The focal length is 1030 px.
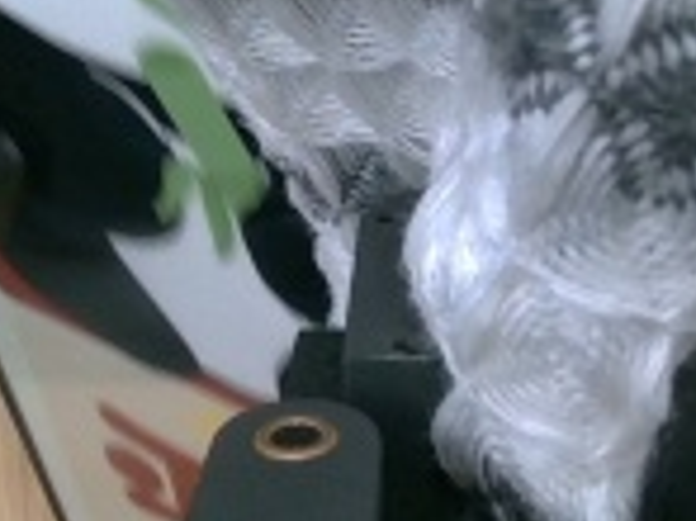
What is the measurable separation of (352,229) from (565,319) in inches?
1.20

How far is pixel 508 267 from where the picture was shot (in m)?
0.07

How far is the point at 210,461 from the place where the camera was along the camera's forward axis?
71 mm

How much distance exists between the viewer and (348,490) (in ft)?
0.22

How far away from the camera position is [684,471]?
77 mm

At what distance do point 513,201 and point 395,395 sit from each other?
0.02 m

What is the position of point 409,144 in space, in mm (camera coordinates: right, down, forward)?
(5, -10, 86)

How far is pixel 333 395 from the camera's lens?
0.08 m

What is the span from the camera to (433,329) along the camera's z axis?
0.08 m

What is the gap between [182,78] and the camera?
0.15 m

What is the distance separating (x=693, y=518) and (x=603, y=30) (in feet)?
0.13

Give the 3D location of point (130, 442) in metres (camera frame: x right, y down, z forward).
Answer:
(-0.048, 0.040, 0.235)

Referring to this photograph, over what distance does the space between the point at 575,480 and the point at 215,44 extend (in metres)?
0.04

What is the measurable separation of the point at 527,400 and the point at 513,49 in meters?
0.03

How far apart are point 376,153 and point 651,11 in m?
0.03

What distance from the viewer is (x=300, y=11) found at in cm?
8.1

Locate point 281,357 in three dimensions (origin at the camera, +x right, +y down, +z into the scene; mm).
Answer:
(-11, 17, 181)

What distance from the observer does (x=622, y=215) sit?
6.6 centimetres
